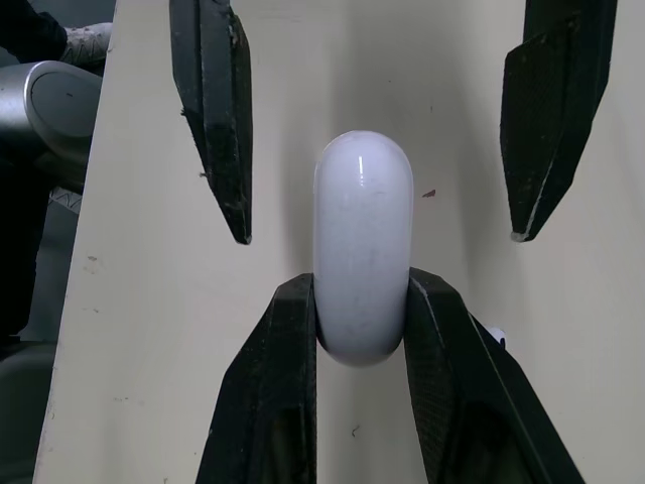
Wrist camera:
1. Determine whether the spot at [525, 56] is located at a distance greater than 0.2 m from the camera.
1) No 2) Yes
1
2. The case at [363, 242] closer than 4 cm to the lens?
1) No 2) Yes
1
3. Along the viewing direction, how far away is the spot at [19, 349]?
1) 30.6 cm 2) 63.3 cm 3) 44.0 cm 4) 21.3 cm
1
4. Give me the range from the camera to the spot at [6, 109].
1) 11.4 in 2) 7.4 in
1
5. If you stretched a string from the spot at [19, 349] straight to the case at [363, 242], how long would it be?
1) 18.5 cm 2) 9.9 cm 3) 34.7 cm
3
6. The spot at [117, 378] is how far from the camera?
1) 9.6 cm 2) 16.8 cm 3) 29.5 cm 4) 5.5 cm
2
